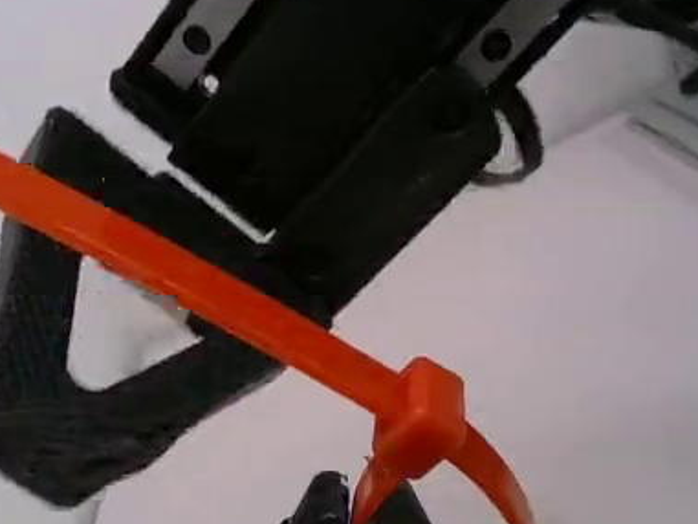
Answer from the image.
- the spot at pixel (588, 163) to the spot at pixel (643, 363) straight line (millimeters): 343
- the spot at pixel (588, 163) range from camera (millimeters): 809
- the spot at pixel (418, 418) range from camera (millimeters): 75
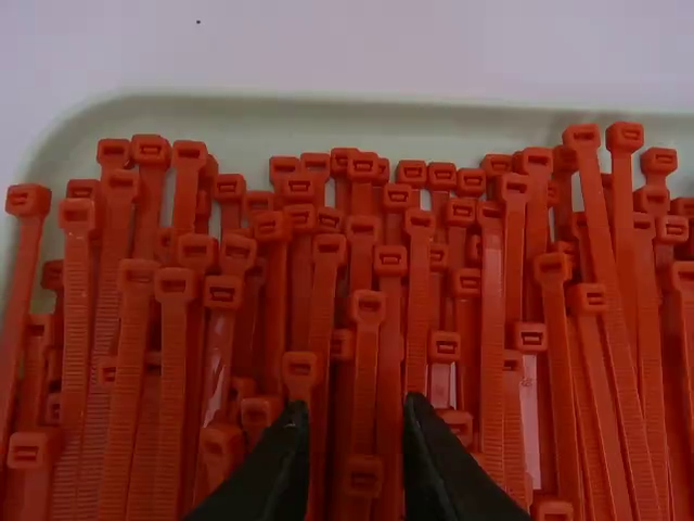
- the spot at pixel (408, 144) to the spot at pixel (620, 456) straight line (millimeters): 108
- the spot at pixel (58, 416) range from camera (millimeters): 104
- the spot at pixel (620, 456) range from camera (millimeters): 110
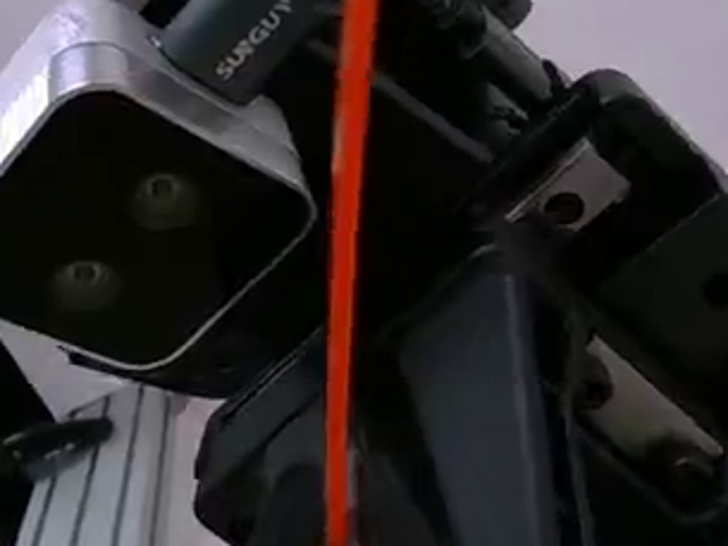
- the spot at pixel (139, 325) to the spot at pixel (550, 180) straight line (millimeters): 66
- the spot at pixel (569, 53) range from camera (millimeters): 862
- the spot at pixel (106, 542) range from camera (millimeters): 727
